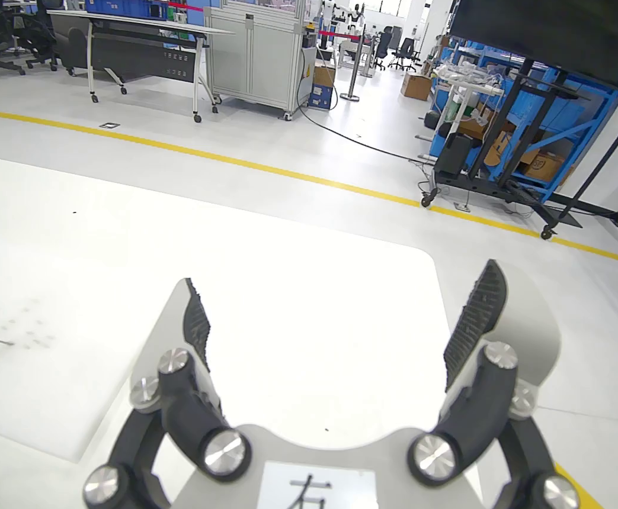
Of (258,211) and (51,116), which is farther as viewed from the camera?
(51,116)

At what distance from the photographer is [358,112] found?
360.9cm

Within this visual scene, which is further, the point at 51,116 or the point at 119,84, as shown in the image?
the point at 119,84

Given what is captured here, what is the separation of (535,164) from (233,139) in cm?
252.8

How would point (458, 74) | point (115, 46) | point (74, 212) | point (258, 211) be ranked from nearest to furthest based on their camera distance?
1. point (74, 212)
2. point (258, 211)
3. point (458, 74)
4. point (115, 46)

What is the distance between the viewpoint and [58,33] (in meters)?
2.799

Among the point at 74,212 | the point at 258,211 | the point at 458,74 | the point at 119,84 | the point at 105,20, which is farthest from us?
the point at 119,84

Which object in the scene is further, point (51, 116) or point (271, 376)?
point (51, 116)

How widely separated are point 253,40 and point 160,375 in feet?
10.813

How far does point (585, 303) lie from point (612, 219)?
1.629 meters

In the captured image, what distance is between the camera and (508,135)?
2.167 metres

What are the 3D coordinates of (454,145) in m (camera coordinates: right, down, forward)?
(1.041, -0.772, 1.977)

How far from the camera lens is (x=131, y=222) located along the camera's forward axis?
44.2cm

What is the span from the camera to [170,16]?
8.834 feet

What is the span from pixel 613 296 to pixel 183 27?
361.7 cm

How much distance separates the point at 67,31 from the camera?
9.019 ft

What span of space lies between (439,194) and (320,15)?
2.555m

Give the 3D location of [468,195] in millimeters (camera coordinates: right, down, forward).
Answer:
(1342, -499, 2312)

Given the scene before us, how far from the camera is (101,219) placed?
1.428ft

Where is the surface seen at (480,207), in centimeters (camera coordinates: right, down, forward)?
(136.3, -37.4, 218.1)

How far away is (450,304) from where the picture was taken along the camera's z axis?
1.387 metres

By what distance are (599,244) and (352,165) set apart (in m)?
2.009

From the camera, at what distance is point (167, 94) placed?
10.097 feet
